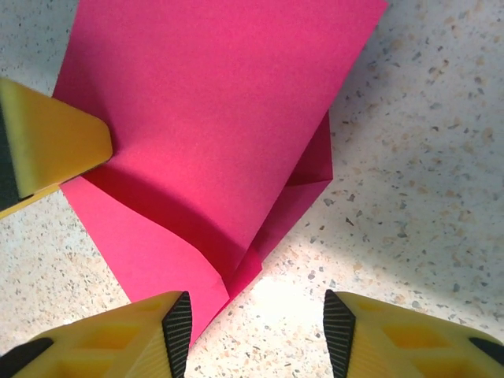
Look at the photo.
### is the paper at (213, 92) on the gripper's right side
no

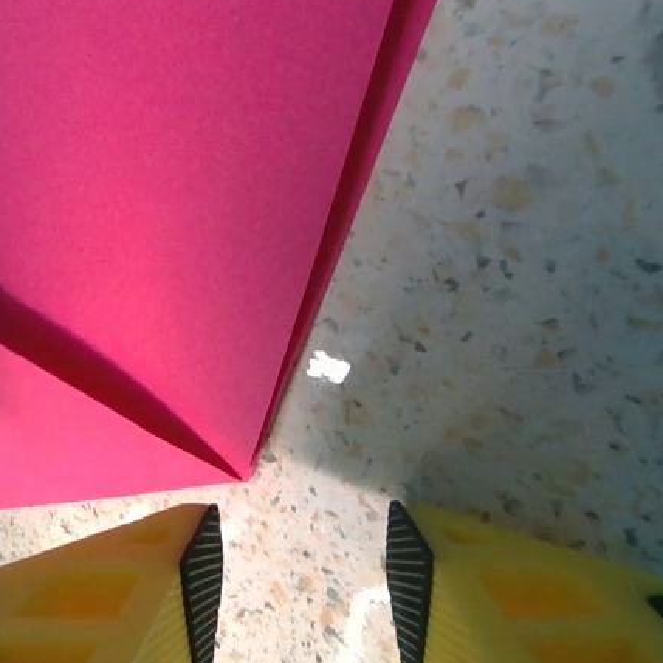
### is the paper at (158, 96) on the gripper's right side
no

